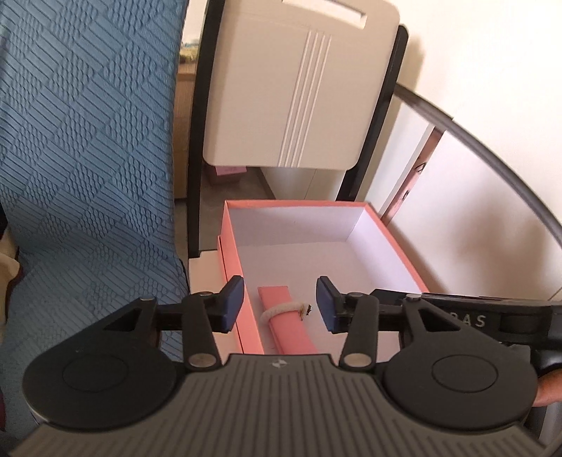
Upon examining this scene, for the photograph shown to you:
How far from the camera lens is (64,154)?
0.293 meters

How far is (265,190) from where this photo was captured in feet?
4.254

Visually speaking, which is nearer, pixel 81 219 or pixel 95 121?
pixel 95 121

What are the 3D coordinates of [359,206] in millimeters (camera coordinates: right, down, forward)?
(159, -52, 570)

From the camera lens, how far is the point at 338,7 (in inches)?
12.08

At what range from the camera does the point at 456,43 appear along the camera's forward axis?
353 millimetres

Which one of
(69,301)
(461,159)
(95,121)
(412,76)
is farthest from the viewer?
(412,76)

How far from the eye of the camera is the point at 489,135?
35.1 cm

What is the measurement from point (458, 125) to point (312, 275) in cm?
42.0

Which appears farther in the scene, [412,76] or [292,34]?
[412,76]

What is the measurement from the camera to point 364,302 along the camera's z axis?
0.315 feet

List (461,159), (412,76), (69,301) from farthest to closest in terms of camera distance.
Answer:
(412,76) > (461,159) > (69,301)

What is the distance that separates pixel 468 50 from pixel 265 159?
45.6 cm

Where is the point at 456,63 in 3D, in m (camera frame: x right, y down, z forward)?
(0.333, -0.326, 0.370)

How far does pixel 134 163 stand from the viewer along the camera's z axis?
1.163ft

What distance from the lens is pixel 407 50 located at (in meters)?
0.466

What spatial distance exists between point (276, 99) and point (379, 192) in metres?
0.323

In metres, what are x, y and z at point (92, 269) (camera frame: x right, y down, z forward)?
(-0.361, 0.074, 0.401)

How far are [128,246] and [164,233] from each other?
8.1 centimetres

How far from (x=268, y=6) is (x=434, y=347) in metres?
0.400

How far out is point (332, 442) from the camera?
3.8 centimetres

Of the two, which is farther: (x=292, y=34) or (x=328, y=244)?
(x=328, y=244)

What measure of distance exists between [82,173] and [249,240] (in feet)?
1.116
